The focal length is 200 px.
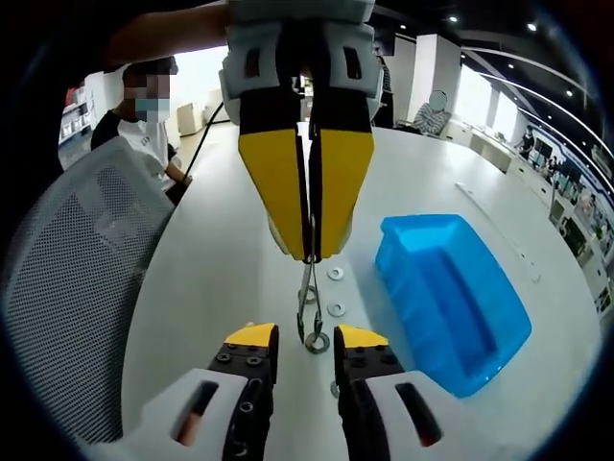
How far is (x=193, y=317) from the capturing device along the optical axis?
0.151 m

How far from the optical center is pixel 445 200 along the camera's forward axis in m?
0.321

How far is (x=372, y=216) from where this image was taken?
0.267m

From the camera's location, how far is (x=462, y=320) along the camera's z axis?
0.488 ft

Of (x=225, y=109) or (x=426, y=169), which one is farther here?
(x=426, y=169)

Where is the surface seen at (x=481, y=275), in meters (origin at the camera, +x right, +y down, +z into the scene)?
(0.188, 0.044, 0.158)

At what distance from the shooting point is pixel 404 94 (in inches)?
125.96

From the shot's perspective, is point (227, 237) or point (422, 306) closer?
point (422, 306)

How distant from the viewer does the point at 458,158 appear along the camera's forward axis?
555mm

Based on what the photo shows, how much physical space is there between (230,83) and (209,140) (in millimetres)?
3464

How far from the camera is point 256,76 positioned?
0.063m

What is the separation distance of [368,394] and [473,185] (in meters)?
0.570

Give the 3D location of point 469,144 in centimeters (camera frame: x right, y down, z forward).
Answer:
(237.4, -132.8, 206.1)

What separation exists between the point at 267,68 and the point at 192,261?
201 millimetres

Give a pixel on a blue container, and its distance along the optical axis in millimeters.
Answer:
(402,259), 151 millimeters

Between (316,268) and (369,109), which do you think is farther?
(316,268)

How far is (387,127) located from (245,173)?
236.8cm

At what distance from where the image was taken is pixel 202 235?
0.227 meters

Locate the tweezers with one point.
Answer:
(308, 288)
